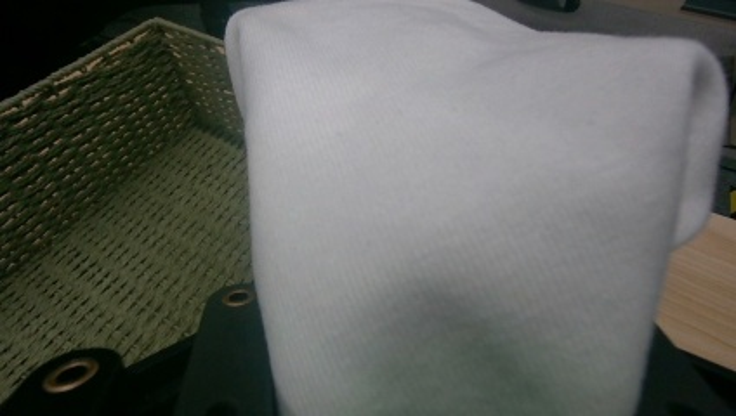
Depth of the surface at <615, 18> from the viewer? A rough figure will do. 165 centimetres
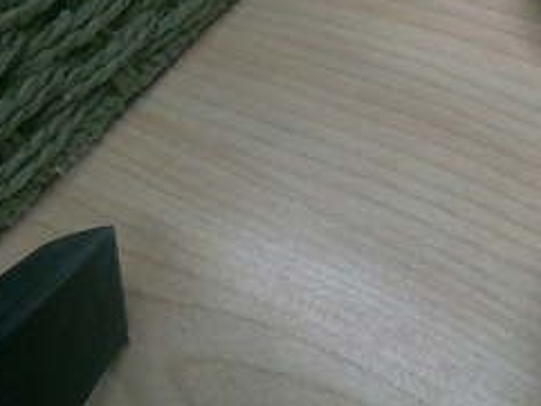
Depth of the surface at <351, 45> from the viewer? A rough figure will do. 13 centimetres
